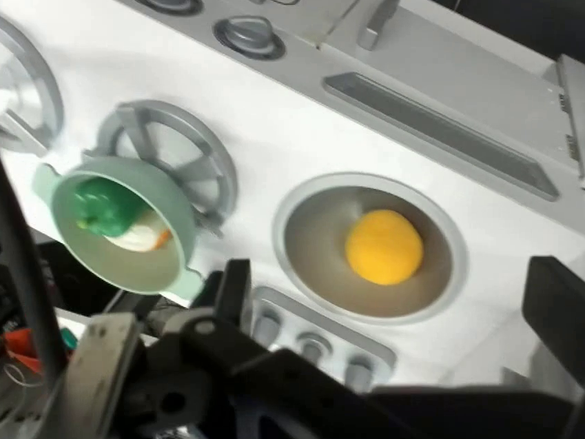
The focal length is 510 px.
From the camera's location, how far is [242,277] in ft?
0.455

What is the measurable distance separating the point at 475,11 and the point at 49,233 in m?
0.614

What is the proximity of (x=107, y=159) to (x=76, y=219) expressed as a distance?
0.216 feet

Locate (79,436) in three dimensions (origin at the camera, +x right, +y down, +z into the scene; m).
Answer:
(-0.034, 0.035, 0.082)

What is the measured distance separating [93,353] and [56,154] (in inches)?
16.98

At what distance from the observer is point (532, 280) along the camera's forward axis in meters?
0.156

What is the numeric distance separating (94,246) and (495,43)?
0.519 metres

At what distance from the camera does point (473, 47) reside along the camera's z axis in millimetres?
545

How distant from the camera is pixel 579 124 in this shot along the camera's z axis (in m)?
0.489

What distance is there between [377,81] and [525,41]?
1.235 feet

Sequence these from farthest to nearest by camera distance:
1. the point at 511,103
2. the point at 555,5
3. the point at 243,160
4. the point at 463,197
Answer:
1. the point at 555,5
2. the point at 511,103
3. the point at 243,160
4. the point at 463,197

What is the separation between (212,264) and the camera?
503mm

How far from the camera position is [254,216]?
0.444m

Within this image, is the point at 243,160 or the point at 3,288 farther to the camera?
the point at 3,288

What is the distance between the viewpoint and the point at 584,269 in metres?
0.353

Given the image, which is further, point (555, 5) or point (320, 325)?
point (555, 5)

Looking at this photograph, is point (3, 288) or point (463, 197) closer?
point (463, 197)

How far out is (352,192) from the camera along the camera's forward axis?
0.418 meters

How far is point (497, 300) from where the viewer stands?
1.340 ft

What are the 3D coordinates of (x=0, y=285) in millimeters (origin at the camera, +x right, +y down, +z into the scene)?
(-1062, 241, 1855)

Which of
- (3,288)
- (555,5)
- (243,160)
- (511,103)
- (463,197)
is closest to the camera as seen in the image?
(463,197)

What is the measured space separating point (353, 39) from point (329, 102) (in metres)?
0.117

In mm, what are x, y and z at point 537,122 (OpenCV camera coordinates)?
(225, -89, 461)
